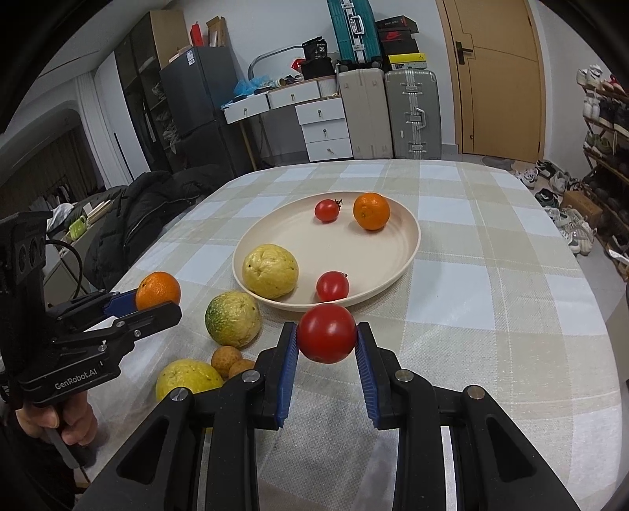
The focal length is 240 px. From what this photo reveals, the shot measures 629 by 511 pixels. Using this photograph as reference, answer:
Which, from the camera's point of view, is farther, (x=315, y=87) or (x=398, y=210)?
(x=315, y=87)

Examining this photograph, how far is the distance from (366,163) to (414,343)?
42.3 cm

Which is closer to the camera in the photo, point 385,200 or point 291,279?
point 291,279

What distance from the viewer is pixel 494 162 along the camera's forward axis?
63.14 inches

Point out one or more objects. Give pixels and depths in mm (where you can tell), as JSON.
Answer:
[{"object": "cream plate", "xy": [409, 252]}, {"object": "yellow fruit", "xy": [270, 270], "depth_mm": 185}, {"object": "green-yellow fruit", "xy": [233, 319], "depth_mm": 163}, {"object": "red tomato", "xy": [326, 333], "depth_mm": 106}, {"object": "round table", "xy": [491, 299], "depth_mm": 173}, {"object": "dark jacket", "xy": [153, 204], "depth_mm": 640}]

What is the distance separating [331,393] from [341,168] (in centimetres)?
43.8

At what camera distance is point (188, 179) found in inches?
31.06

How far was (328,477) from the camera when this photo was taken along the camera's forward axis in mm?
104

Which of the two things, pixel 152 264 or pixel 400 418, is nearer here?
pixel 400 418

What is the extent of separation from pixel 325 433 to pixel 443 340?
10.6 cm

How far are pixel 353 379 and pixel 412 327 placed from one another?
6.1 cm

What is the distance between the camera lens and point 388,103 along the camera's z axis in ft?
4.344

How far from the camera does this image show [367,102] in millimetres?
1354

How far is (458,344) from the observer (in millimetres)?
152

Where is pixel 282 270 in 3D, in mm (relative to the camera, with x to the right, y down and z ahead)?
(-35, -2, 190)

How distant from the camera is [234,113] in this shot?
160.2cm

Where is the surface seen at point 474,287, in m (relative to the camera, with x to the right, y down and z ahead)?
(0.133, 0.014, 0.187)

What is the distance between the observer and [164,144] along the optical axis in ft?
7.021
